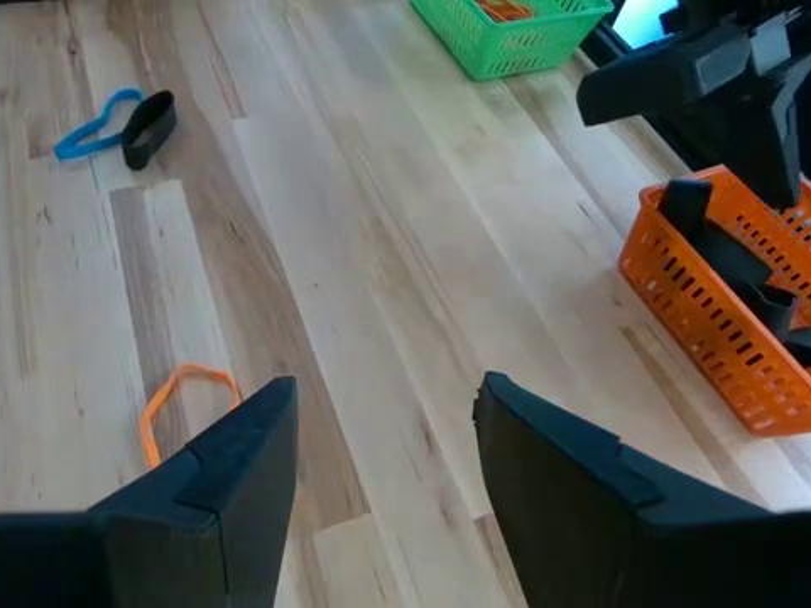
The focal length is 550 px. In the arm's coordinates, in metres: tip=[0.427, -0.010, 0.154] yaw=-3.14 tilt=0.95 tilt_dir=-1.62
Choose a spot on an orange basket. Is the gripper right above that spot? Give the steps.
Orange basket: pixel (791, 399)
Spot straight below the gripper: (336, 547)
Offset right in the picture ≈ 0.217 m
Offset up in the picture ≈ 0.064 m
Picture right, in the arm's axes = (cos(yaw), sin(yaw)) = (cos(-3.14), sin(-3.14)) = (-1.000, -0.002)
Picture up, in the arm's axes = (-sin(yaw), cos(yaw)) = (0.002, -1.000)
Move = offset right × picture right + offset up × picture up = 0.217 × (-1.000, -0.002) + 0.064 × (0.002, -1.000) = (-0.217, -0.064) m
New position = tip + move = (0.427, -0.010) + (-0.217, -0.064) = (0.210, -0.074) m
Length of the move = √((-0.217)² + (-0.064)²) = 0.226 m
Lined up (within 0.02 m)? 0.226 ≥ 0.02, so no
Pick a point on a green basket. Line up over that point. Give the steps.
Green basket: pixel (497, 49)
Spot straight below the gripper: (336, 547)
Offset right in the picture ≈ 0.114 m
Offset up in the picture ≈ 0.343 m
Picture right, in the arm's axes = (cos(yaw), sin(yaw)) = (cos(-3.14), sin(-3.14)) = (-1.000, -0.002)
Picture up, in the arm's axes = (-sin(yaw), cos(yaw)) = (0.002, -1.000)
Move = offset right × picture right + offset up × picture up = 0.114 × (-1.000, -0.002) + 0.343 × (0.002, -1.000) = (-0.113, -0.343) m
New position = tip + move = (0.427, -0.010) + (-0.113, -0.343) = (0.314, -0.353) m
Length of the move = √((-0.113)² + (-0.343)²) = 0.361 m
Already lined up (within 0.02 m)? 0.361 ≥ 0.02, so no
